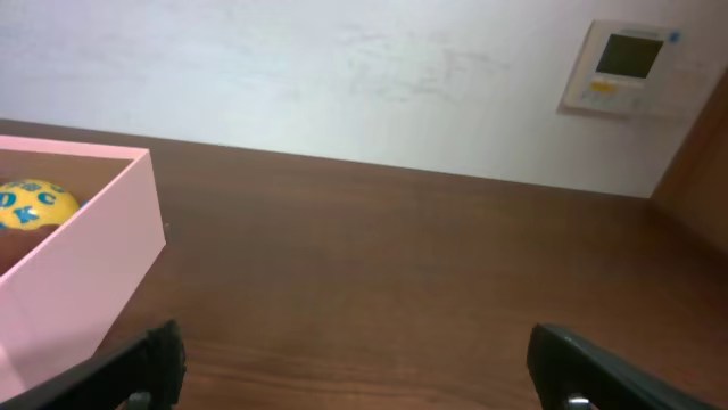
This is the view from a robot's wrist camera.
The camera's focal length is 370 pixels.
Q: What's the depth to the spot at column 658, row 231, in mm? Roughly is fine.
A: 547 mm
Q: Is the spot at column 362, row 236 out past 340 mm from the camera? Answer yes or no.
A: Yes
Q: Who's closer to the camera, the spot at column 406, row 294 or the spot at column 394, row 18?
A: The spot at column 406, row 294
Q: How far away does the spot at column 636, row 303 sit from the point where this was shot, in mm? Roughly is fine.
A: 392 mm
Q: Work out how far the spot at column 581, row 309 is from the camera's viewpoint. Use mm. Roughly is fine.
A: 372 mm
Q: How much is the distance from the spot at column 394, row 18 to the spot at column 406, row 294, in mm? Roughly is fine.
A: 385 mm
